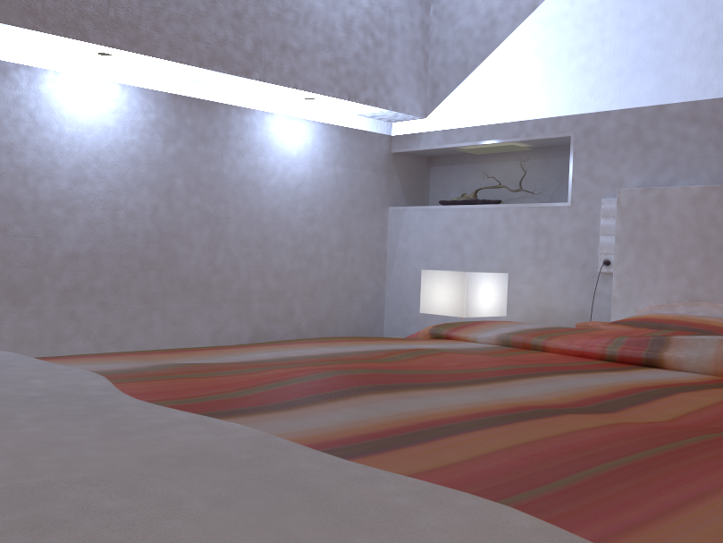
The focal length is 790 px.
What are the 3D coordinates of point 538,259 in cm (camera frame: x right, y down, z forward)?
(74, -5, 334)

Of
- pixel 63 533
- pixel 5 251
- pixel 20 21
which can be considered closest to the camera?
pixel 63 533

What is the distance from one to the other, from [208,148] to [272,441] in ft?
8.41

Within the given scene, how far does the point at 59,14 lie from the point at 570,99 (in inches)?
77.1

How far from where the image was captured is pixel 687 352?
5.72 ft

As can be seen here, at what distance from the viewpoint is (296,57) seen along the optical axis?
10.6 feet

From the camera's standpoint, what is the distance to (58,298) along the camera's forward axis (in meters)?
2.82

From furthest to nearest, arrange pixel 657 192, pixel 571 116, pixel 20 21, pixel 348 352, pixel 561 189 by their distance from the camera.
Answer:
pixel 561 189, pixel 571 116, pixel 657 192, pixel 20 21, pixel 348 352

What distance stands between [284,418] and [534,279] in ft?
8.18

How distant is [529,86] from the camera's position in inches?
133

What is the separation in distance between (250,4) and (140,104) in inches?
22.7

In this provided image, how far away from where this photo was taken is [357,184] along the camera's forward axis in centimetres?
381

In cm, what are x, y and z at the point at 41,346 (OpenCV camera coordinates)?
(-113, 26, 278)

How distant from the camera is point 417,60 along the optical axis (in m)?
3.74

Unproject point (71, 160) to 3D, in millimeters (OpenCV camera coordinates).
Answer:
(-1041, -397, 2825)

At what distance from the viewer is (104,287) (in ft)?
9.62

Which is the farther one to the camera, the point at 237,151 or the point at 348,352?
the point at 237,151

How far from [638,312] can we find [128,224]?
6.30ft

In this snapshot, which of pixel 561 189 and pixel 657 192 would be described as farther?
pixel 561 189

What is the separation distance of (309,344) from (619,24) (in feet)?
6.69

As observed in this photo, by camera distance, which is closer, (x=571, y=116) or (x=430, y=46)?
(x=571, y=116)

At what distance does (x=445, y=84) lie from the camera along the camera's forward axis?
3.72 meters

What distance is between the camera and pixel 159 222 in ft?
10.1
